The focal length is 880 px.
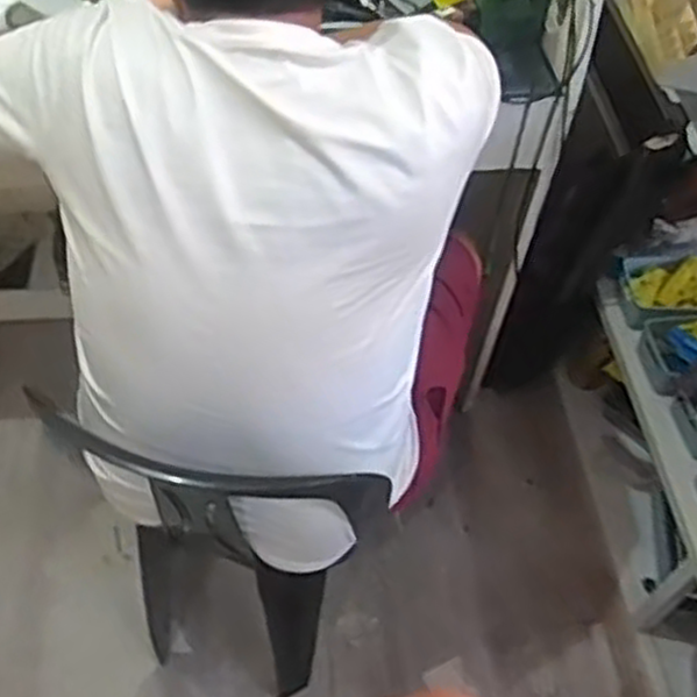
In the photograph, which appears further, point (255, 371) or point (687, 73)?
point (687, 73)

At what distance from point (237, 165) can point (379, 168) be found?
0.124 meters

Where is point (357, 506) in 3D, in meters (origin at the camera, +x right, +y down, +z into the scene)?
(0.011, 0.271, 1.616)

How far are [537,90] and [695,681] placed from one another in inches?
37.20

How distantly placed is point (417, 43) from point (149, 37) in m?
0.240

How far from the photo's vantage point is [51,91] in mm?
792

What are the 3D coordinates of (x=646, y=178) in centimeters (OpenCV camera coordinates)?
(46.0, -27.2, 137.6)

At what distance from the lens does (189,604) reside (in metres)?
1.463

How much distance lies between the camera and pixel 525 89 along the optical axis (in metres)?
1.111

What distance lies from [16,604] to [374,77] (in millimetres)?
1167

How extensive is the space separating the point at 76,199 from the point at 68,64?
0.413 ft

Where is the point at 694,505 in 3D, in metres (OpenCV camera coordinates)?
(0.498, 0.219, 1.351)

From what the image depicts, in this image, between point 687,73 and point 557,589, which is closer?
point 687,73

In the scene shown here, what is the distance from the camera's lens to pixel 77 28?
2.566 ft

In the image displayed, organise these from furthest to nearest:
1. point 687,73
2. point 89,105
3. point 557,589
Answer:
point 557,589
point 687,73
point 89,105

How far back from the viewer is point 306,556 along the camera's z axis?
41.30 inches

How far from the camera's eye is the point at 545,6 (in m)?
1.112

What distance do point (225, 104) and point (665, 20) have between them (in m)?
0.985

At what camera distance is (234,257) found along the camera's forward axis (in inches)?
30.38

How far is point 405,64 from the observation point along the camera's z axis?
0.759 metres

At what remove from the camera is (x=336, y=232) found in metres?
0.765

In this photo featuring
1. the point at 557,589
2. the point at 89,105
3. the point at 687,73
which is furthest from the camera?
the point at 557,589

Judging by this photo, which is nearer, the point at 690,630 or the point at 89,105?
the point at 89,105
